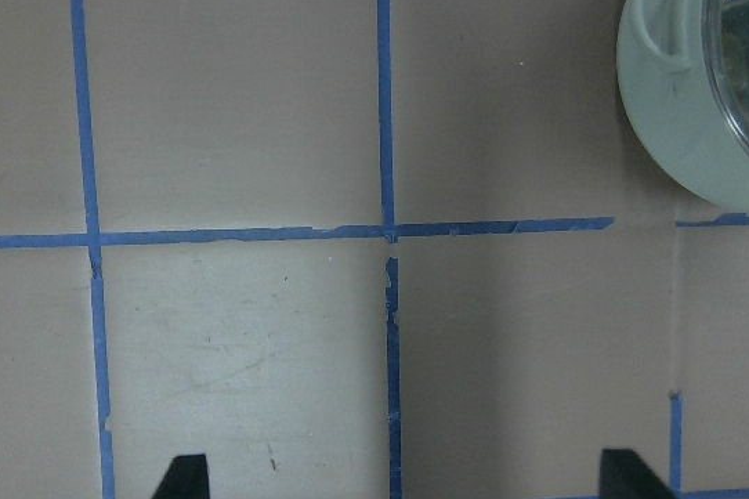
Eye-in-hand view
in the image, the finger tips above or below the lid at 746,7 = below
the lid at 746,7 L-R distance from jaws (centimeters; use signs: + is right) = 22.3
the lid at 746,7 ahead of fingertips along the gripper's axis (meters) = 0.235
